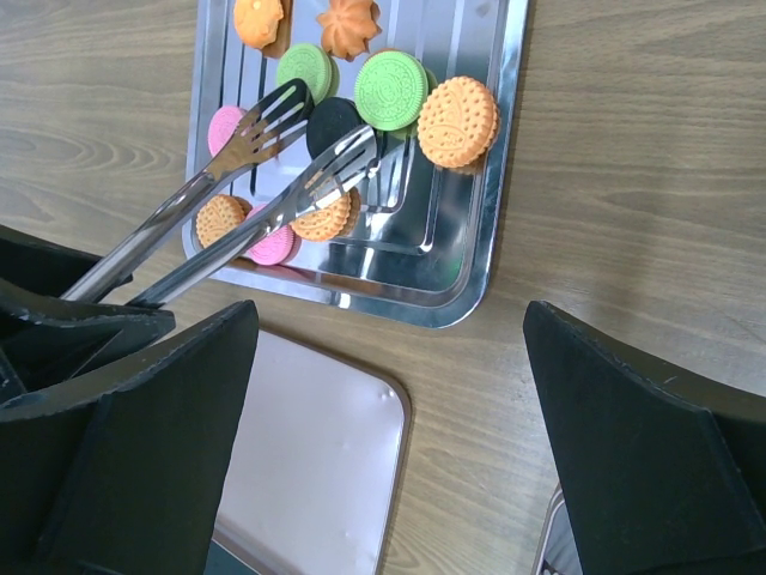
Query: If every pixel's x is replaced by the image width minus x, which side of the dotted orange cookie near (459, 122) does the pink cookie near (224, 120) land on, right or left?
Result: right
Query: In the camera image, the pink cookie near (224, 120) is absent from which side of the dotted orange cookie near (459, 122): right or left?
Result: right
